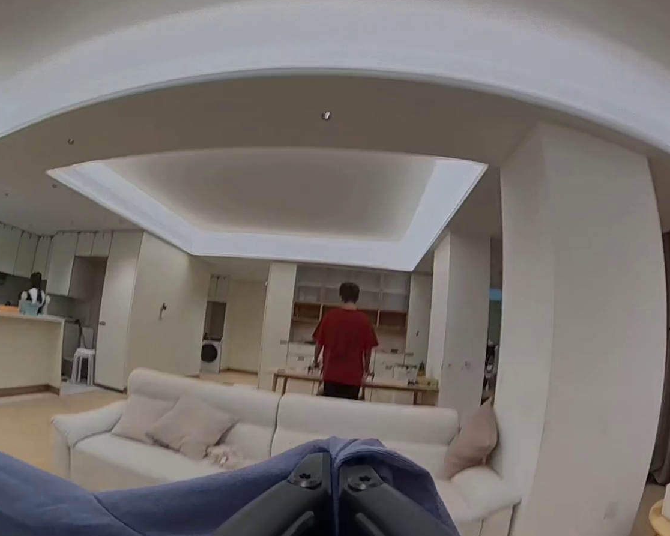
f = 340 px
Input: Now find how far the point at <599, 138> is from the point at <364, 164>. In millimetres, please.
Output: 1896
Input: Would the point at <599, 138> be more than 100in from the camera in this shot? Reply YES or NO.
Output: NO
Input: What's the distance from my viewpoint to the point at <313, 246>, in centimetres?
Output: 540.7
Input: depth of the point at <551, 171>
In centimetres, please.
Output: 142.7
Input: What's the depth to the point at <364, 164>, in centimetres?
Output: 291.5
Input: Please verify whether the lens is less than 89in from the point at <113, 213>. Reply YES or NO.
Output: NO
